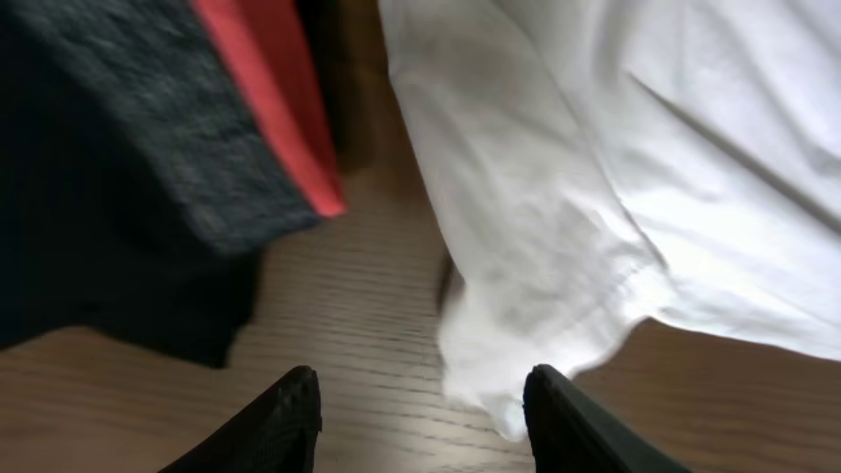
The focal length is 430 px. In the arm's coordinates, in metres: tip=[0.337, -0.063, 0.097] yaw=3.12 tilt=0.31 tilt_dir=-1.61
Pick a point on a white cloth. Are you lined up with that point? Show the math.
White cloth: at (623, 122)
Going straight down, the gripper lands at: (421, 275)
Offset right in the image ≈ 0.088 m
Offset up in the image ≈ 0.071 m
Image right, in the arm's axes = (cos(yaw), sin(yaw)) = (cos(3.12), sin(3.12)) = (-1.000, 0.022)
Image up, in the arm's axes = (-sin(yaw), cos(yaw)) = (-0.022, -1.000)
Move = offset right × image right + offset up × image up = 0.088 × (-1.000, 0.022) + 0.071 × (-0.022, -1.000) = (-0.090, -0.069) m
New position = tip + move = (0.337, -0.063) + (-0.090, -0.069) = (0.247, -0.132) m
Length of the move = √((-0.090)² + (-0.069)²) = 0.113 m
Lined up (within 0.02 m)? 0.113 ≥ 0.02, so no
